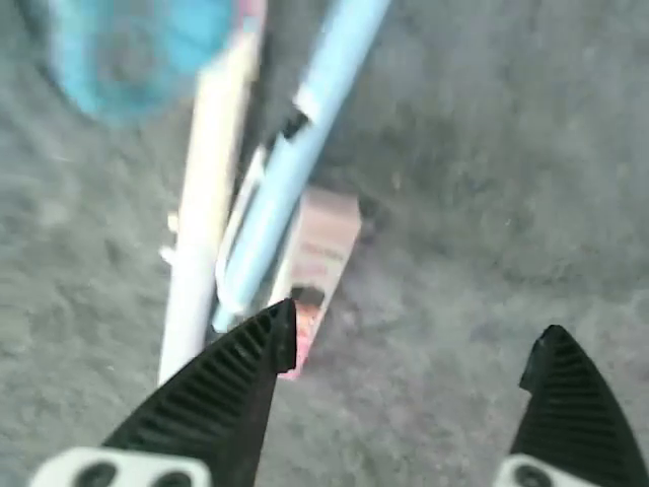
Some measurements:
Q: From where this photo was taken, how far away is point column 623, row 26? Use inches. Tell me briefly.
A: Measured from the camera, point column 623, row 26 is 4.4in away.
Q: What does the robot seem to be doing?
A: It seems to be reaching with an open gripper toward small items on a grey surface, perhaps to pick one up.
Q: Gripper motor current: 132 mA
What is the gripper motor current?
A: The gripper motor current is 132 mA.
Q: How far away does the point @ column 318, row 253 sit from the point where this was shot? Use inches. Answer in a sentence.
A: Relative to the camera, the point @ column 318, row 253 sits at a depth of 4.8in.
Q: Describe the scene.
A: A gripper with two dark ridged fingers is open above a mottled grey surface. On the left lie a light blue pen-like item, a long pale stick-like item and a small pink-and-white box, with a blurry bright blue object at the top left. The right side of the surface is mostly empty.
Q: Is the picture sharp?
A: No, it is rather blurry, especially toward the top left.
